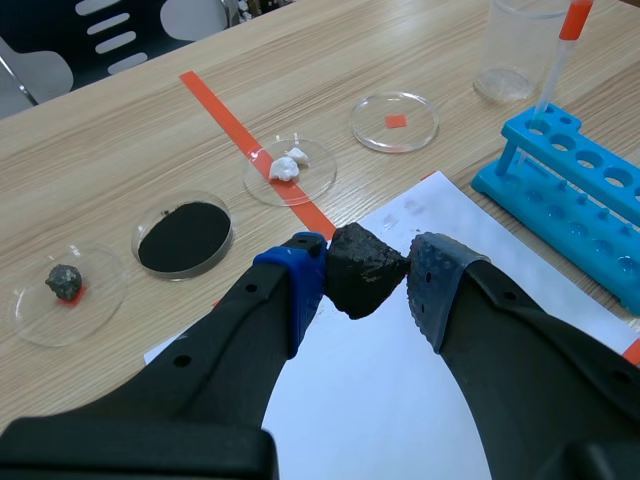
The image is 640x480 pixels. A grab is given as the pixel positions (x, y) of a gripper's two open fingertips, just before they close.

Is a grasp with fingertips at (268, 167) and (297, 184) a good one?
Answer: Yes

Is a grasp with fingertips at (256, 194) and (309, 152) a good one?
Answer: No

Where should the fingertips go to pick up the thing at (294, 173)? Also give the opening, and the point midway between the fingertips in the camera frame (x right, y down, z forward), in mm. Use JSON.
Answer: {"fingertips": [[250, 168], [322, 177]], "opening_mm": 72, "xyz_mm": [-37, -72, 378]}

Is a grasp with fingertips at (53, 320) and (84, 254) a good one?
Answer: Yes

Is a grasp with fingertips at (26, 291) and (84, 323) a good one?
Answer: No

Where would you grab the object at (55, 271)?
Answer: [[28, 307], [110, 264]]

